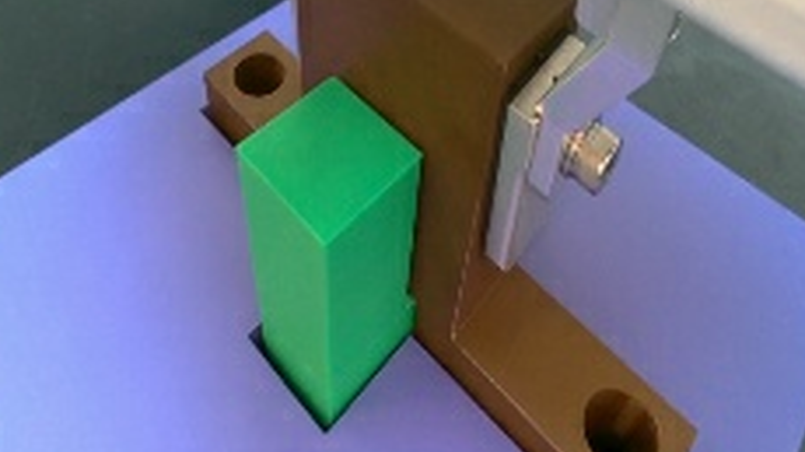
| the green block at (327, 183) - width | 1.6 in |
